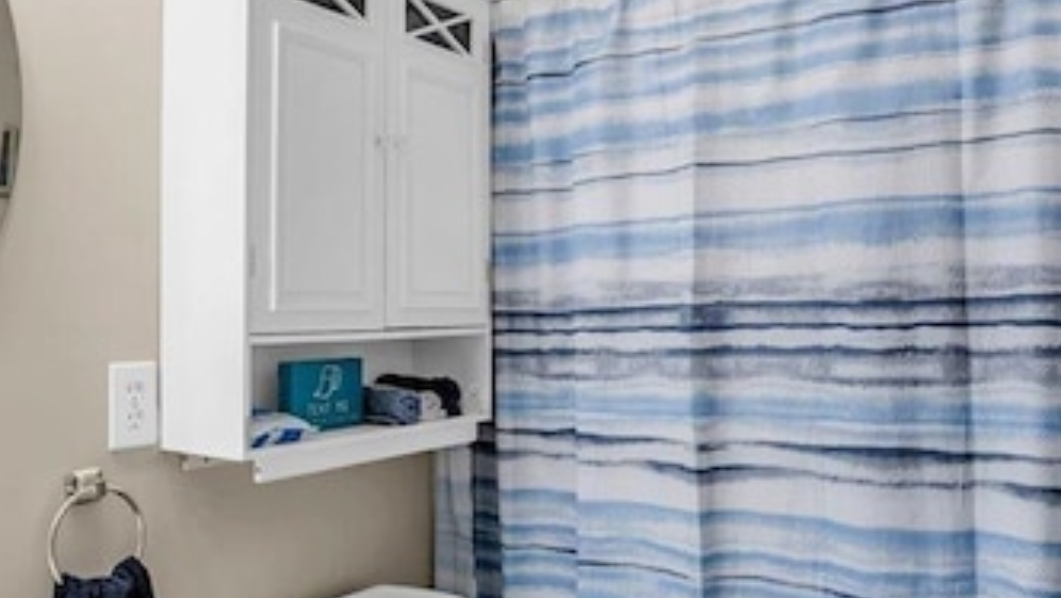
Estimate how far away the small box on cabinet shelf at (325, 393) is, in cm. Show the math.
Edges: (276, 393), (364, 393)
Actual span: about 15.1 cm
Span in the image = 364 - 276 = 88 px
Focal length: about 1030 px
Depth = focal length * actual span / span in the image = 1030 * 15.1 / 88 = 176.7 cm
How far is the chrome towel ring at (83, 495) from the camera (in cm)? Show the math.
Edges: (66, 477), (66, 575)
Actual span: about 13.8 cm
Span in the image = 575 - 477 = 98 px
Depth = focal length * actual span / span in the image = 1030 * 13.8 / 98 = 145.0 cm
